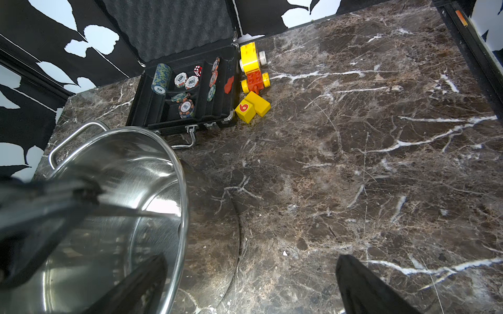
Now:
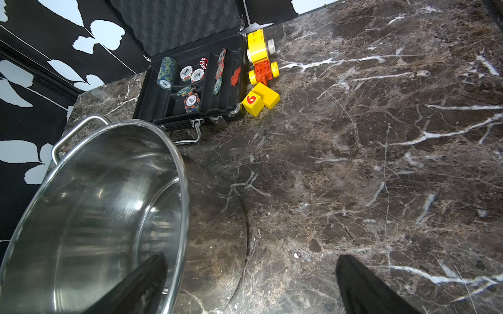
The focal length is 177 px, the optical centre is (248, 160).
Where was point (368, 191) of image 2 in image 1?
[349, 193]
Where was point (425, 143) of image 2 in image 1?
[398, 150]
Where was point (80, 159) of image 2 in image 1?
[77, 164]
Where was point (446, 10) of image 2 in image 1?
[416, 33]
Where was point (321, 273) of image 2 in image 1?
[308, 269]
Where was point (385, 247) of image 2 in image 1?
[364, 244]
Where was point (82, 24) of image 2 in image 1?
[75, 28]
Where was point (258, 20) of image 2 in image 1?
[250, 32]
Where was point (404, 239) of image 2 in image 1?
[380, 236]
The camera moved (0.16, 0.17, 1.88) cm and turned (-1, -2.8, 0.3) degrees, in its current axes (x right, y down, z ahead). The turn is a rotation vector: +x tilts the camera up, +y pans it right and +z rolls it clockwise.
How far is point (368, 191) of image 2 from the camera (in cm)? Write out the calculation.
Match in image 1: (349, 193)
Lens distortion: small
Corrected for the turn = (349, 193) rotated by (1, 2.8, -0.3) degrees = (361, 190)
Disparity in x = 361 - 368 = -7 px, too small to triangulate
Depth ~ 25.1 cm
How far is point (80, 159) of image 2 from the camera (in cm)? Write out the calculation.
Match in image 1: (77, 164)
Lens distortion: small
Corrected for the turn = (77, 164) rotated by (1, 2.8, -0.3) degrees = (93, 162)
Disparity in x = 93 - 80 = 13 px
Pixels from centre = 93 - 248 = -155 px
Depth = (focal length * move right - pixels from centre * move ahead) / disparity = (177 * 0.16 - (-155) * 1.88) / 13 = (28.32 - (-291.4)) / 13 = 319.72 / 13 = 24.6 cm
